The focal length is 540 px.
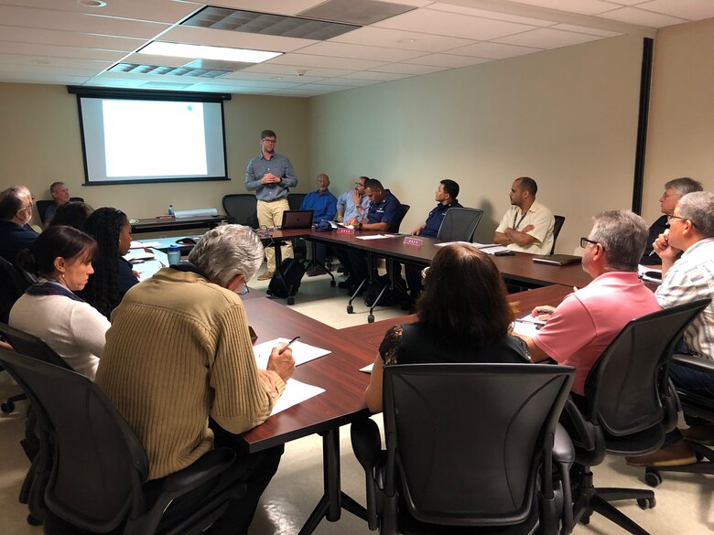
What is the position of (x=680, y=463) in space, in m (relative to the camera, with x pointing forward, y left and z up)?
(2.37, -1.42, -0.86)

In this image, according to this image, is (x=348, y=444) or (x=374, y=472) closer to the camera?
(x=374, y=472)

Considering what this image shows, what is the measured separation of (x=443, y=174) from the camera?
633 cm

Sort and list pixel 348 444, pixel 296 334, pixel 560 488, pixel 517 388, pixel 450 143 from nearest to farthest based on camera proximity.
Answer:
pixel 517 388
pixel 560 488
pixel 296 334
pixel 348 444
pixel 450 143

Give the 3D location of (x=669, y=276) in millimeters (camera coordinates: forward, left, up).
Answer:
(2191, -1274, -37)

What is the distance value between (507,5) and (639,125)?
1.67 meters

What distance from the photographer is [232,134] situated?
8.03 m

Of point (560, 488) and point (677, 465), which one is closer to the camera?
point (560, 488)

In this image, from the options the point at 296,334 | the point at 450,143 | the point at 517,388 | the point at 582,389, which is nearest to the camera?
the point at 517,388

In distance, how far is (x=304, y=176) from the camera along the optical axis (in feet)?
28.7

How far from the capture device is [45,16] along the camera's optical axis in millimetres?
3451

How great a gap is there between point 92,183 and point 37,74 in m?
1.58

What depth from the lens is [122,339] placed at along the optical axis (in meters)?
1.41

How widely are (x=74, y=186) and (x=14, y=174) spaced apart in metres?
0.67

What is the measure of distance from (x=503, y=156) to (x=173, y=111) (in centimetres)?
469

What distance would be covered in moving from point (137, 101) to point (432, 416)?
7.27m

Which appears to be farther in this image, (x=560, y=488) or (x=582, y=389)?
(x=582, y=389)

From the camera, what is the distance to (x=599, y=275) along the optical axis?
198 cm

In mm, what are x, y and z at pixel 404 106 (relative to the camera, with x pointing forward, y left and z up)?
(6691, -587, 2005)

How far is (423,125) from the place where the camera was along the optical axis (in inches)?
255

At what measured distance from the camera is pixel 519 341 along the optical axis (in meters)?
1.47

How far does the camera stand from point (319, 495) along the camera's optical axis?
89.4 inches

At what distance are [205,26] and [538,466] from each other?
3648mm
